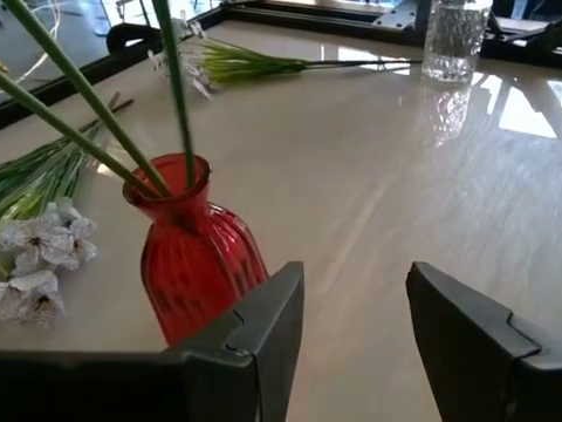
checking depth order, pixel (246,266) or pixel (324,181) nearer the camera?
Pixel (246,266).
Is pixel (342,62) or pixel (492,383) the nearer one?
Pixel (492,383).
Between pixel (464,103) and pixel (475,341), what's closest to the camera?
Pixel (475,341).
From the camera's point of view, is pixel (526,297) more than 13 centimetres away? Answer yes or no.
Yes.
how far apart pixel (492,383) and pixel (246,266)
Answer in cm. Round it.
~15 centimetres.
